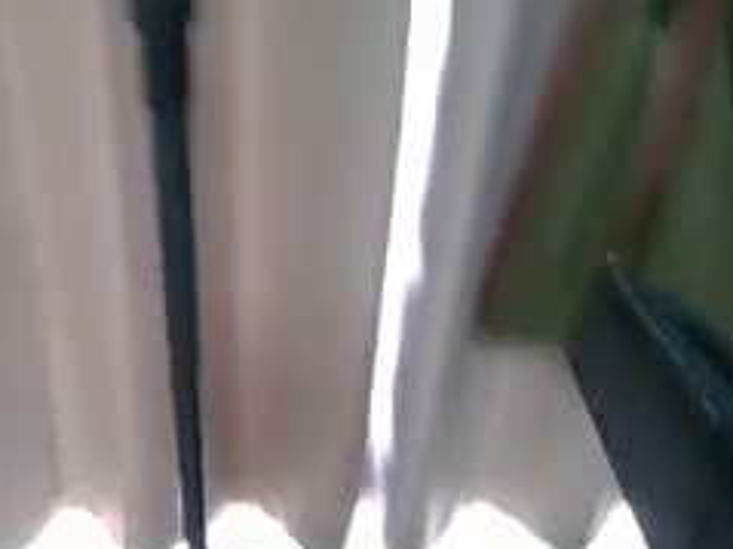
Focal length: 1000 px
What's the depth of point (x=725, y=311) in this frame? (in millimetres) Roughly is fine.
735 millimeters.
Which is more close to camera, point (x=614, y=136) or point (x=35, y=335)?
Point (x=614, y=136).
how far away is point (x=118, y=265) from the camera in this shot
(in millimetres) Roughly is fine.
794 millimeters.
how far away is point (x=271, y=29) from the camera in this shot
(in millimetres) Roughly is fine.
706 millimeters.
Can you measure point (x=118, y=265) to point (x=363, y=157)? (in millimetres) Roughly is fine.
213 millimeters.
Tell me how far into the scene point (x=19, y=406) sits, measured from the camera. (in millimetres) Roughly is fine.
917 millimeters.
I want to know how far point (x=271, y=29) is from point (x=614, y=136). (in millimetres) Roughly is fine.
241 millimeters.
